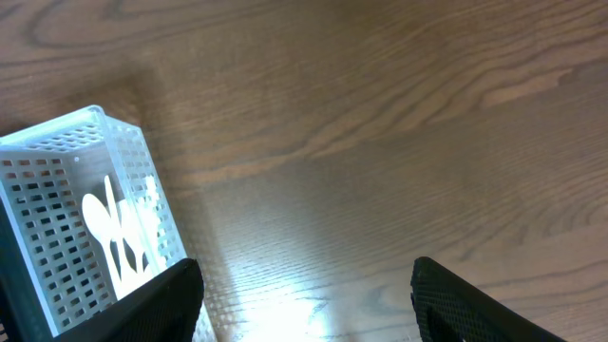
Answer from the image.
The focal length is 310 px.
[request] Robot, is the white spoon at (x=98, y=219) under 0.2 meters from your finger tips?
[reply] no
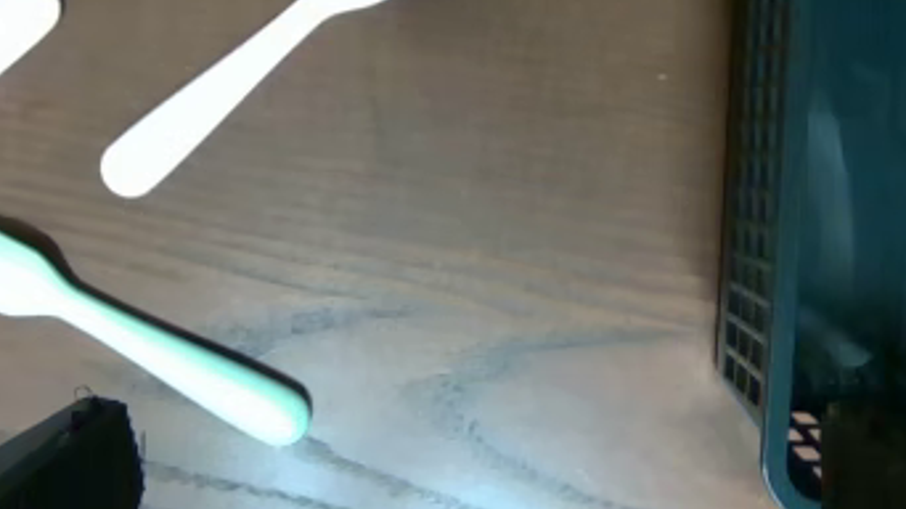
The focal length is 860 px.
[request] Robot, is the mint green fork at (x=3, y=274) under 0.48 meters from your finger tips?
[reply] yes
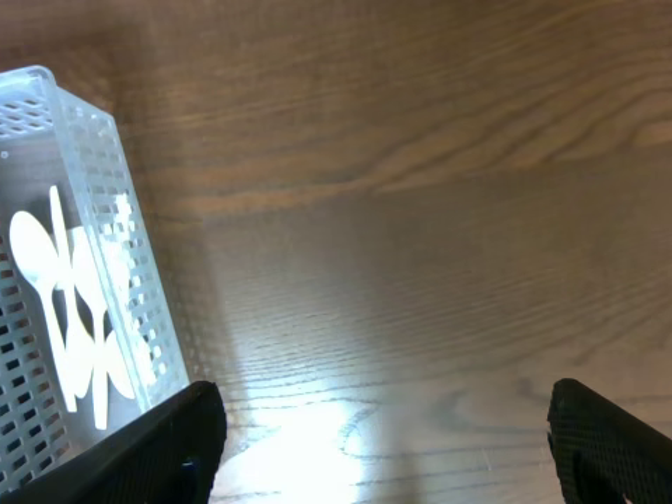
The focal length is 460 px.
[request] Robot, is the white spoon at (x=84, y=287) under 0.7 meters from your finger tips?
[reply] yes
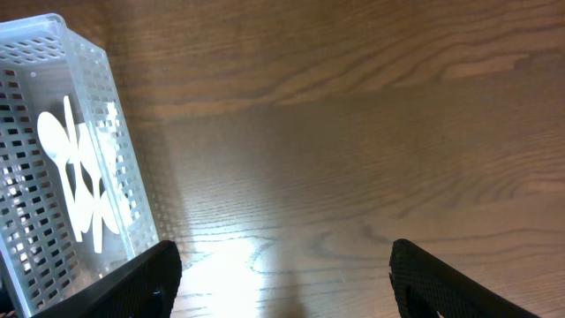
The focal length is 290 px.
[request] Robot, is the white spoon at (x=54, y=140) under 0.2 meters from your finger tips?
[reply] no
